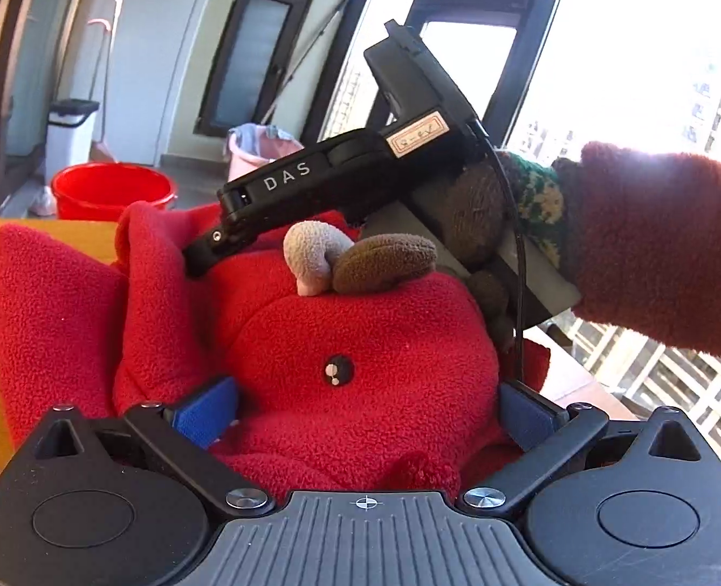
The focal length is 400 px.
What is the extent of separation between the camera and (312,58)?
2.116m

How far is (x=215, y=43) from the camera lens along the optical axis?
6.056 feet

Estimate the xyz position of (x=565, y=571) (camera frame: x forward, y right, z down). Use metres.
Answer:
(0.045, 0.031, 0.043)

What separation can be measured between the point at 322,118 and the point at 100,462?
8.077 ft

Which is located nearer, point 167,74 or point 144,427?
point 144,427

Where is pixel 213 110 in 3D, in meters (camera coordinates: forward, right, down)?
(2.085, -0.869, -1.066)

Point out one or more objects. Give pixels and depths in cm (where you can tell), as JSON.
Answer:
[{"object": "white bin", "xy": [70, 133], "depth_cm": 125.8}, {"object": "black button eye", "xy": [338, 371]}, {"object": "pink basin", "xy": [256, 146]}, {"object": "red fleece garment", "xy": [310, 338]}]

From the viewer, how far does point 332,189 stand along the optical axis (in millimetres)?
174

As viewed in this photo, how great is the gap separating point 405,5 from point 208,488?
2.196m

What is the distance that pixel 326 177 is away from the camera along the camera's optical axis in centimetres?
16.6

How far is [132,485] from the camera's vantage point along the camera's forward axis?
5.9 cm

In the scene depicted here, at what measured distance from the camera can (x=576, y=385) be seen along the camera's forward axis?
12.84 inches

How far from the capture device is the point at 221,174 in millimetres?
2198

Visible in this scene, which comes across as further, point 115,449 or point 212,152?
point 212,152

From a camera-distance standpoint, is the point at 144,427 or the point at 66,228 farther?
the point at 66,228

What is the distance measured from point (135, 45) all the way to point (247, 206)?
2.241 m

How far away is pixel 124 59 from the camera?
5.285ft
